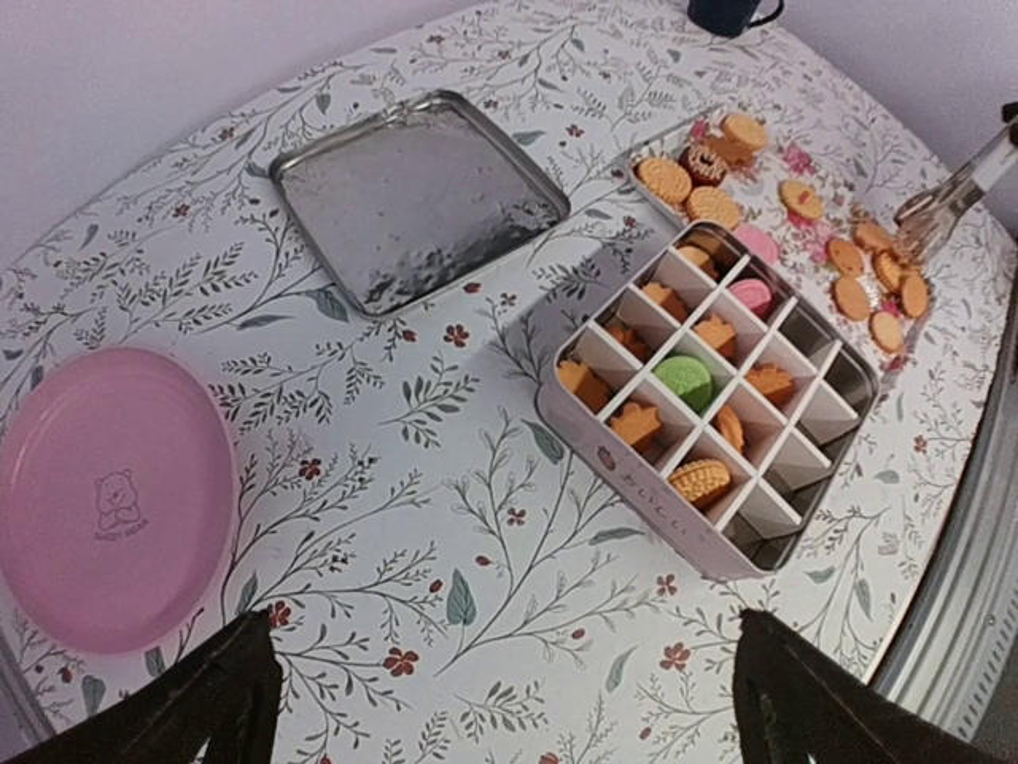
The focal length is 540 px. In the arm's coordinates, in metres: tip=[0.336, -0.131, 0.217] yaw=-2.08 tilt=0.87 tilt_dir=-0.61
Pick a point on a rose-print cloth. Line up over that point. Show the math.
Rose-print cloth: pixel (471, 604)
Where the gripper would land: (462, 616)
Offset right in the picture ≈ 0.005 m
Offset up in the picture ≈ 0.007 m
Picture right, in the arm's axes = (cos(yaw), sin(yaw)) = (cos(-2.08), sin(-2.08)) = (-0.487, -0.873)
Picture up, in the arm's axes = (-sin(yaw), cos(yaw)) = (0.873, -0.487)
Move = offset right × picture right + offset up × picture up = 0.005 × (-0.487, -0.873) + 0.007 × (0.873, -0.487) = (0.004, -0.008) m
Target = tip + move = (0.336, -0.131) + (0.004, -0.008) = (0.340, -0.139) m
Distance to move = √(0.004² + (-0.008)²) = 0.009 m
Lined up to begin with (within 0.02 m)? 0.009 < 0.02, so yes
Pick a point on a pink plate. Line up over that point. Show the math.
Pink plate: pixel (118, 476)
Where the gripper would land: (462, 616)
Offset right in the picture ≈ -0.227 m
Offset up in the picture ≈ 0.064 m
Picture right, in the arm's axes = (cos(yaw), sin(yaw)) = (cos(-2.08), sin(-2.08)) = (-0.487, -0.873)
Picture up, in the arm's axes = (-sin(yaw), cos(yaw)) = (0.873, -0.487)
Move = offset right × picture right + offset up × picture up = -0.227 × (-0.487, -0.873) + 0.064 × (0.873, -0.487) = (0.166, 0.167) m
Target = tip + move = (0.336, -0.131) + (0.166, 0.167) = (0.502, 0.036) m
Distance to move = √(0.166² + 0.167²) = 0.235 m
Lined up to begin with (within 0.02 m)? 0.235 ≥ 0.02, so no
